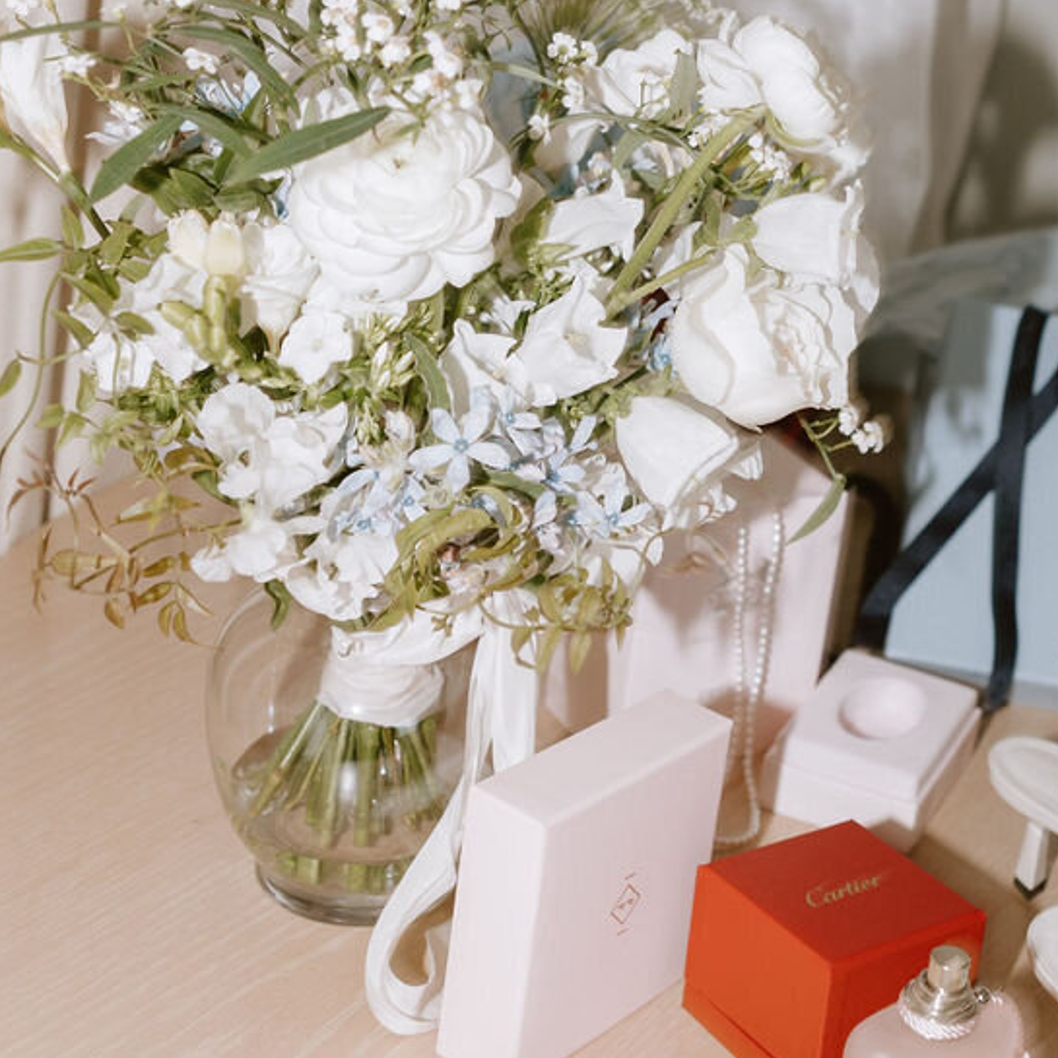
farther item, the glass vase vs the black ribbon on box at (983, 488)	The black ribbon on box.
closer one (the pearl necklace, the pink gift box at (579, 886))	The pink gift box.
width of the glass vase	11.2 centimetres.
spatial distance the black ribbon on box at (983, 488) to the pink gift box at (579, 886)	35.7 centimetres.
